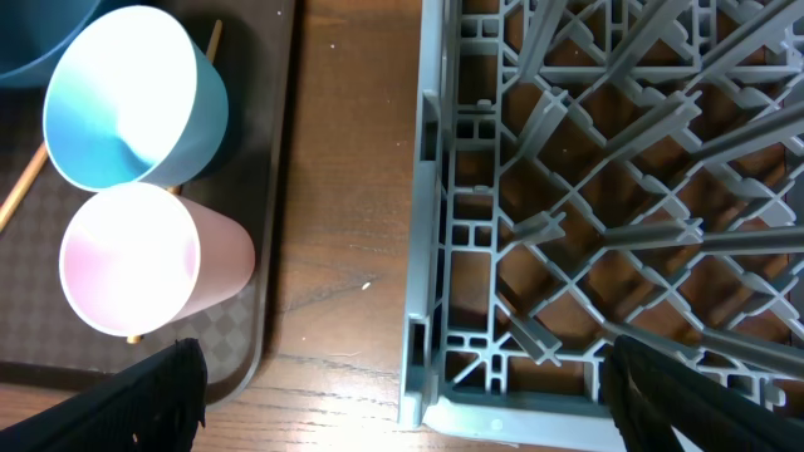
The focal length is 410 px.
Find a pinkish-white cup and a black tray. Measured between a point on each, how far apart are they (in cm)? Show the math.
Pinkish-white cup: at (157, 255), depth ≈ 25.2 cm
Black tray: at (59, 355), depth ≈ 29.4 cm
Gap across the image ≈ 12.3 cm
Depth gap = 29.4 - 25.2 = 4.2 cm
Straight-line distance = √(gap across the image² + depth gap²) = √(12.3² + 4.2²) = 13.0 cm
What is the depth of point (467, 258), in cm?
25.9
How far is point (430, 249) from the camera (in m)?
0.17
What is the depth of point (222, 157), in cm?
29.1
